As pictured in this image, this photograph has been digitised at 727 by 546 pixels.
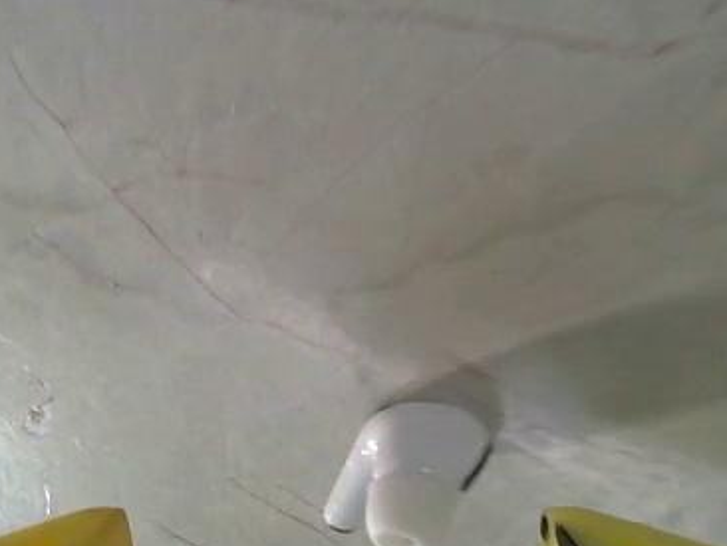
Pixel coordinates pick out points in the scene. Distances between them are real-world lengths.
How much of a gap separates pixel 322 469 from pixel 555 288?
0.166 ft

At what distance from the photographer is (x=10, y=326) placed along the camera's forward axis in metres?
0.15

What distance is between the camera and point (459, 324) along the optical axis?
11.6 cm

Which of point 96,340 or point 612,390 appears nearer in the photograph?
point 612,390

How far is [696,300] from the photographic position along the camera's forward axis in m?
0.10

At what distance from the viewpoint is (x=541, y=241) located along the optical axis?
10.8 centimetres

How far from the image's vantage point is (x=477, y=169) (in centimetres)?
10.8

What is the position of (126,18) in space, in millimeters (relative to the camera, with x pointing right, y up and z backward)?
(-38, 40, -121)

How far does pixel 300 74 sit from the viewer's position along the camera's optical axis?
0.11 metres

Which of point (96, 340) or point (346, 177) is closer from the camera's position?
point (346, 177)

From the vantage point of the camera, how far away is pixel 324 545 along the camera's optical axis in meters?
0.14

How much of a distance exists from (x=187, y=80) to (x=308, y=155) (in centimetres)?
2.3

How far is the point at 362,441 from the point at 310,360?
0.050ft

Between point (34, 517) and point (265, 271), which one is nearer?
point (265, 271)

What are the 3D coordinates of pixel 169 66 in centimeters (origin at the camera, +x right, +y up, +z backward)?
(-3.0, 3.3, -12.0)

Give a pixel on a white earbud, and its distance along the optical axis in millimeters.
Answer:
(404,487), 111 millimeters

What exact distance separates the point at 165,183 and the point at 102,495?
0.219 ft

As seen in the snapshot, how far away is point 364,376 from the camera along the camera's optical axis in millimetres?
124
